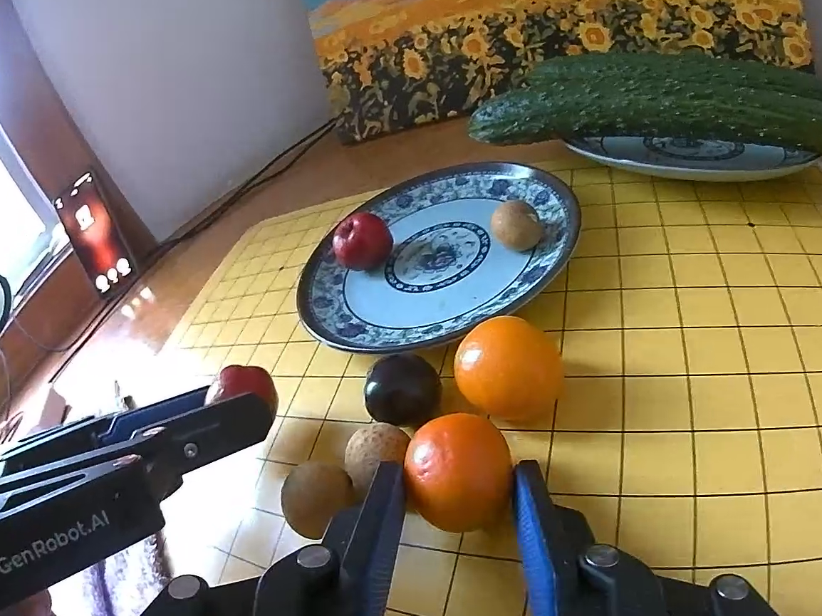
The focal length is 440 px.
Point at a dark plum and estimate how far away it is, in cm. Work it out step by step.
Position in the image: (402, 388)
Opposite edges: (364, 382), (441, 397)
Size in the image = √((441 − 364)² + (397 − 382)²) = 78 px
Real size ≈ 2.7 cm
Distance from the camera = focal length × real size ÷ size in the image = 440 × 2.7 ÷ 78 = 15.2 cm
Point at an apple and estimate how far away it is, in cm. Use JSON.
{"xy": [241, 382], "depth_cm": 15.1}
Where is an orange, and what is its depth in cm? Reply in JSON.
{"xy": [456, 471], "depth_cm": 11.0}
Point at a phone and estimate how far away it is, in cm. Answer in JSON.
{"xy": [98, 238], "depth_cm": 38.4}
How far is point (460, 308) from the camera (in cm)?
18.8
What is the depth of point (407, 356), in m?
0.16
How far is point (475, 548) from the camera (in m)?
0.12
